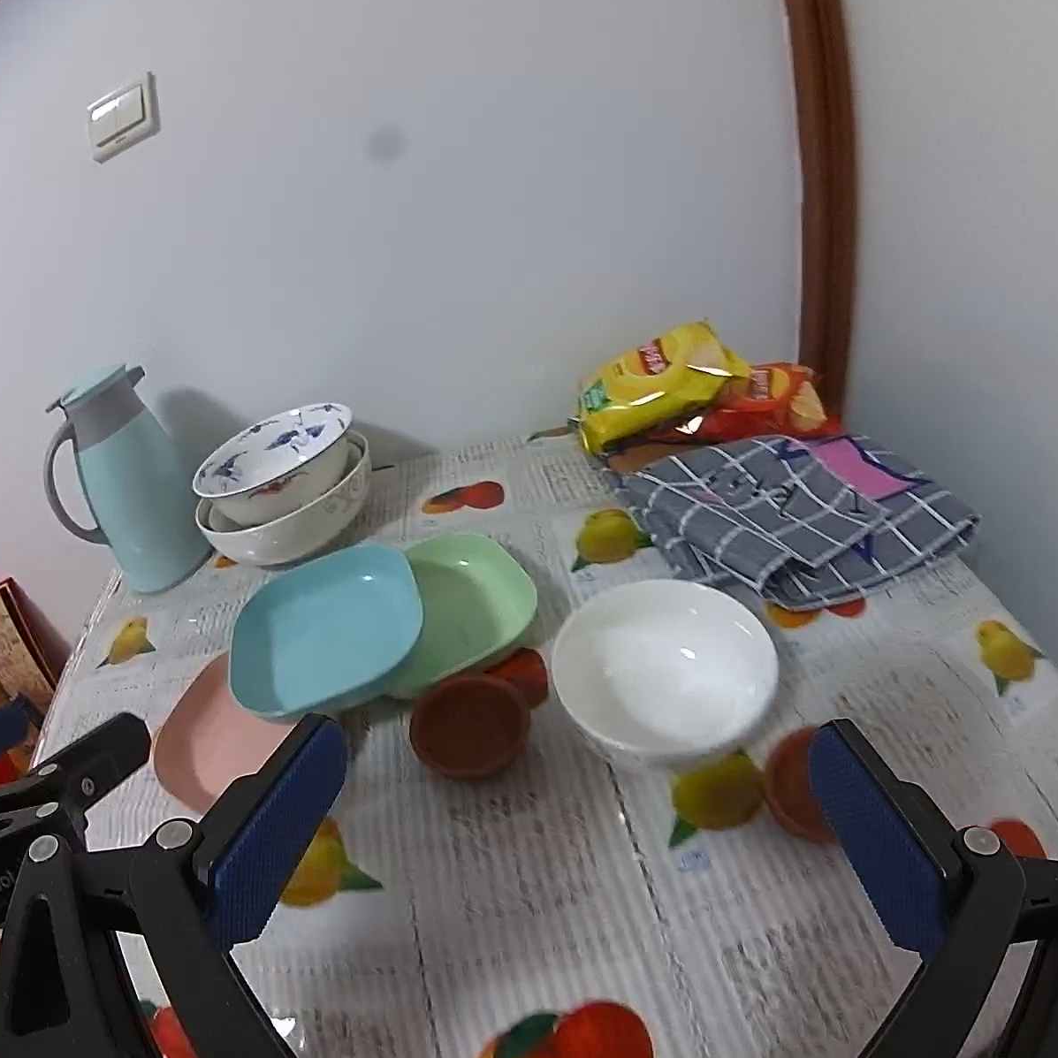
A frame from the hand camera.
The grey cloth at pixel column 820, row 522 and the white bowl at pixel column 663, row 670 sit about 19 cm from each other.
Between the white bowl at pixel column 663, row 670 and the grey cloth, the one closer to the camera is the white bowl.
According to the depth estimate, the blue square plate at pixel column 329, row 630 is 36 cm from the camera.
